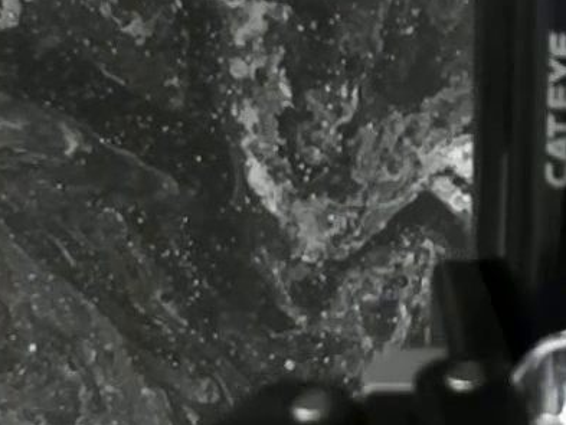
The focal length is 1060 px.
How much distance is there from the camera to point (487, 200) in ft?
0.520

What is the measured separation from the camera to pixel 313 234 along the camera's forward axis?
333 mm

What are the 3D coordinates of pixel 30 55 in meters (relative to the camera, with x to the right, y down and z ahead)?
(-0.085, -0.053, 0.366)

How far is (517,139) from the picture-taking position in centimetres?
15.2

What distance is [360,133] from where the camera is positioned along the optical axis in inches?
12.36

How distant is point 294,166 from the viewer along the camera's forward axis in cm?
32.9

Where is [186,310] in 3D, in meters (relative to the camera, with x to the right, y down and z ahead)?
(-0.033, 0.034, 0.368)

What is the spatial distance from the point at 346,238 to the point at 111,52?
99mm

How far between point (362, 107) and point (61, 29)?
0.110m

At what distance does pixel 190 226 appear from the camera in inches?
14.01

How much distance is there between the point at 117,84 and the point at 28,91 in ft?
0.127

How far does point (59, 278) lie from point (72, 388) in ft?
0.150

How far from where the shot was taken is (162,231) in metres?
0.363

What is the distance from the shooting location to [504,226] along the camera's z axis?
0.156 m

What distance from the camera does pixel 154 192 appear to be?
359mm

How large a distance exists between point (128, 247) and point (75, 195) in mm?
27

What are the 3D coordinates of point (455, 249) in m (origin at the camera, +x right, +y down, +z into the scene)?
(0.051, 0.011, 0.310)

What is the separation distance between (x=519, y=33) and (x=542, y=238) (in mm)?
30
